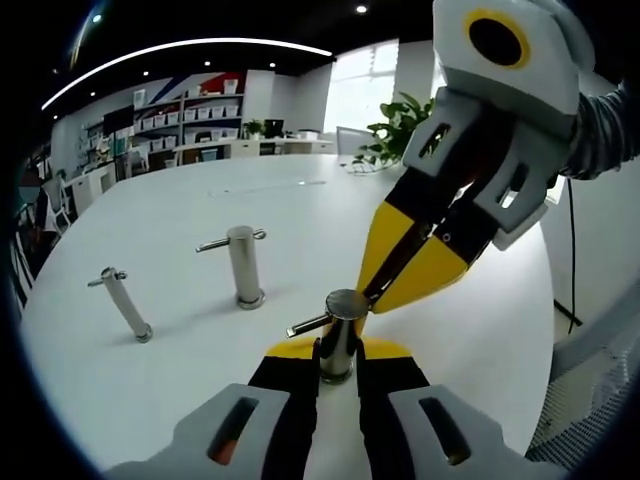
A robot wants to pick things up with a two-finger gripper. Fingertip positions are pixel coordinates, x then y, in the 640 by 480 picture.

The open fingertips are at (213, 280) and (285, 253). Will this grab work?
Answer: No

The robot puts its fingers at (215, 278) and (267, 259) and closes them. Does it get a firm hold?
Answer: No

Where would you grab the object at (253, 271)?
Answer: [[226, 257], [262, 281]]

